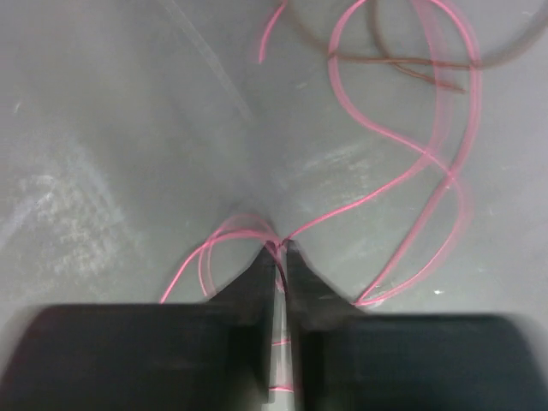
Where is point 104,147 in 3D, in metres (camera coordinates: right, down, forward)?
(-0.068, -0.023, 0.130)

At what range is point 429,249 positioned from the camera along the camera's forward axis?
0.182 meters

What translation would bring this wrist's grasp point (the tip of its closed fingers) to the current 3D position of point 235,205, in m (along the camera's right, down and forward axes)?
(-0.020, -0.020, 0.000)

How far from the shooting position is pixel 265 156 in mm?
145

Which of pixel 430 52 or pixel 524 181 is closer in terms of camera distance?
pixel 430 52

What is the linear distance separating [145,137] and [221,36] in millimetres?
49

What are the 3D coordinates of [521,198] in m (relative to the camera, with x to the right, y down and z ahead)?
(0.135, -0.004, 0.184)

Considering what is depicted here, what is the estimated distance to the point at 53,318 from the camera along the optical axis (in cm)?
3.4

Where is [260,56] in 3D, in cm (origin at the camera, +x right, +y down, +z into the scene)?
(-0.7, -5.9, 13.2)

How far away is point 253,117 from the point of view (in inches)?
5.48

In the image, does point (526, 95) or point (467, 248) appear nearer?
point (526, 95)

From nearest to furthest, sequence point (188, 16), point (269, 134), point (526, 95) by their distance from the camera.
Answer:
1. point (188, 16)
2. point (269, 134)
3. point (526, 95)

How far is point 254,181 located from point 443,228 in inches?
4.21

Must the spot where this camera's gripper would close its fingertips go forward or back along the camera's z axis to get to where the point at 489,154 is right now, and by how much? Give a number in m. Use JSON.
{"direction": "forward", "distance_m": 0.021}

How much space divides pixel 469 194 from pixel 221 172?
13.0 centimetres

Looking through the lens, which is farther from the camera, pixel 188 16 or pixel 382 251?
pixel 382 251

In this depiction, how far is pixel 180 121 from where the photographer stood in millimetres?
133

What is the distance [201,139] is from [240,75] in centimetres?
3.0

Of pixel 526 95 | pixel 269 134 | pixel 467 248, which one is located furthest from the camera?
pixel 467 248

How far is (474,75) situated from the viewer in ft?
0.507

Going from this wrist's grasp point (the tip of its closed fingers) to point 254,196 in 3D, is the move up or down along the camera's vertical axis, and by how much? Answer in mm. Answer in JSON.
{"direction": "up", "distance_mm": 23}

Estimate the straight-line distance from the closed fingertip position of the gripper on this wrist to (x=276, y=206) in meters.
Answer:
0.020

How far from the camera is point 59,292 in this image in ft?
0.476

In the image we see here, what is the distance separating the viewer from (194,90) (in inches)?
5.15

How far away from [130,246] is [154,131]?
51mm

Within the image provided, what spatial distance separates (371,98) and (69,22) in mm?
119

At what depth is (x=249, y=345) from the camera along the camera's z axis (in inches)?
1.95
